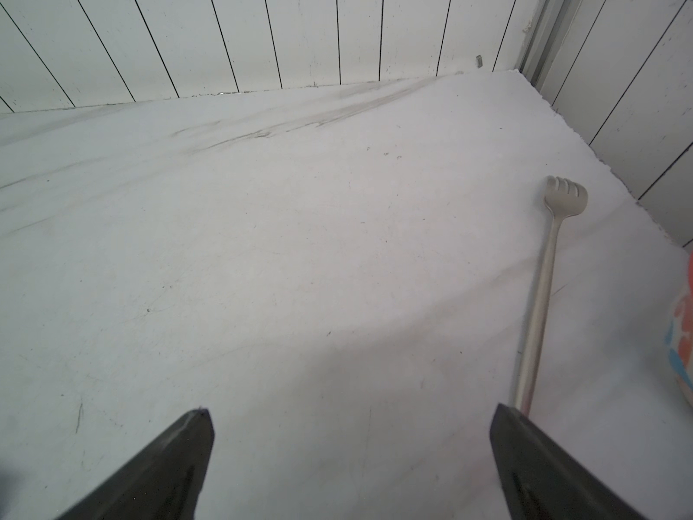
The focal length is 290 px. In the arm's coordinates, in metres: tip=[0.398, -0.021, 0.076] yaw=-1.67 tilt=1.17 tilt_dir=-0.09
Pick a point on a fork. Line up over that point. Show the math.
Fork: pixel (566, 196)
Spot straight below the gripper: (356, 457)
Gap right in the picture ≈ 0.166 m
Gap up in the picture ≈ 0.163 m
Picture right, in the arm's axes = (cos(yaw), sin(yaw)) = (cos(-1.67), sin(-1.67)) = (-0.099, -0.995)
Picture up, in the arm's axes = (-sin(yaw), cos(yaw)) = (0.995, -0.099)
Move = gap right × picture right + gap up × picture up = 0.166 × (-0.099, -0.995) + 0.163 × (0.995, -0.099) = (0.146, -0.181) m
New position = tip + move = (0.398, -0.021) + (0.146, -0.181) = (0.544, -0.202) m
Distance to move = √(0.146² + (-0.181)²) = 0.233 m
Lined up already (within 0.02 m)? 0.233 ≥ 0.02, so no
